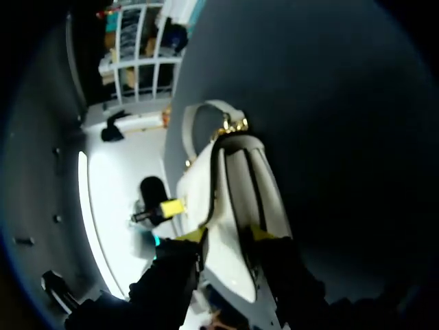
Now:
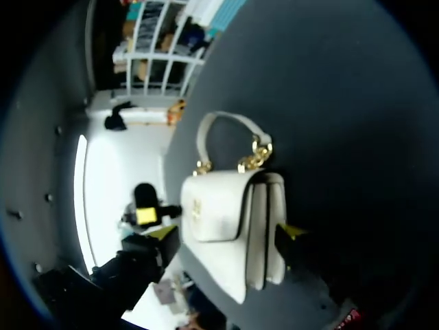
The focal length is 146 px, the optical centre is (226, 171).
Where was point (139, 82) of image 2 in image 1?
[129, 90]
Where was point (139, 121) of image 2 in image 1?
[135, 128]
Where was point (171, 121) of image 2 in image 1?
[166, 123]
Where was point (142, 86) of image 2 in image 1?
[133, 93]
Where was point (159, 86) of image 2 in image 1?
[150, 91]
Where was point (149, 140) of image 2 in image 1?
[148, 145]
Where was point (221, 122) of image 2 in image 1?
[202, 113]
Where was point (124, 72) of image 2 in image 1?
[113, 83]
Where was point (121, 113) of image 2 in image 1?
[116, 123]
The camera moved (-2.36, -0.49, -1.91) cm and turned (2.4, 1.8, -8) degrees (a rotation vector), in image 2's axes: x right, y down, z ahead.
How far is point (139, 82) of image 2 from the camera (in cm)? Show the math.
In image 1: (129, 90)
Lens distortion: too large to triangulate
Depth ≈ 273.2 cm
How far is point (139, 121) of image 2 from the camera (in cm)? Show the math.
In image 1: (135, 128)
Lens distortion: too large to triangulate
Depth ≈ 274.4 cm
